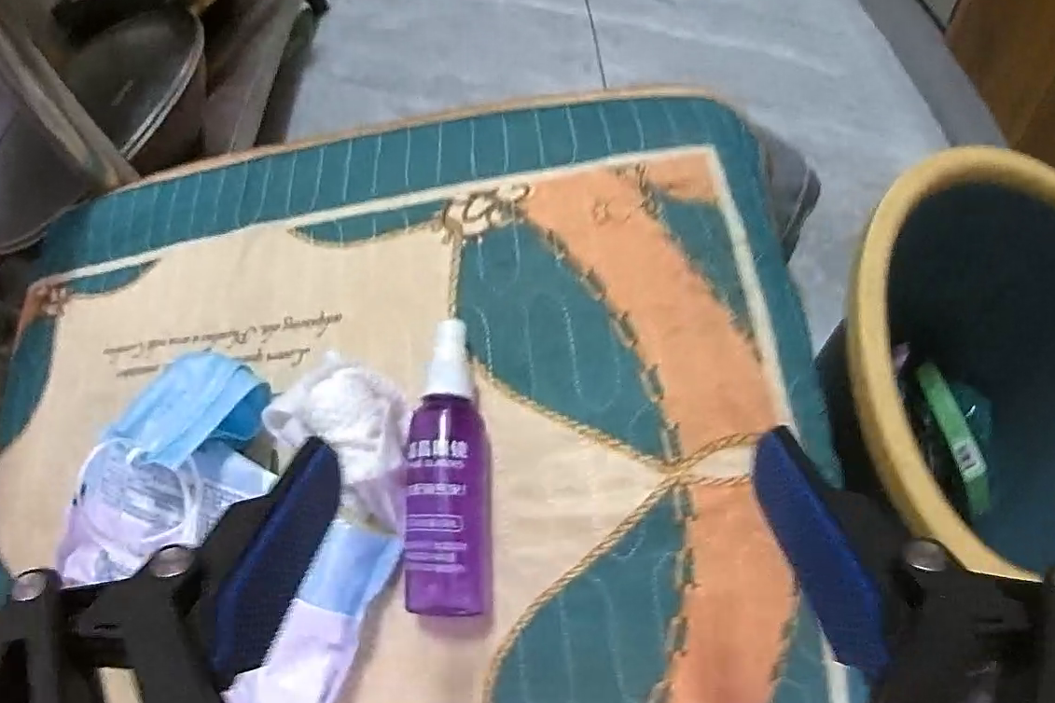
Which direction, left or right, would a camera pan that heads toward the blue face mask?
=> left
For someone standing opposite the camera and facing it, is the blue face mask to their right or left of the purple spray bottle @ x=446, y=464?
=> right
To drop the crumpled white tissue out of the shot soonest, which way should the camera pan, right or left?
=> right
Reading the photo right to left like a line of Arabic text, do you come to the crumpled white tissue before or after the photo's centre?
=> after
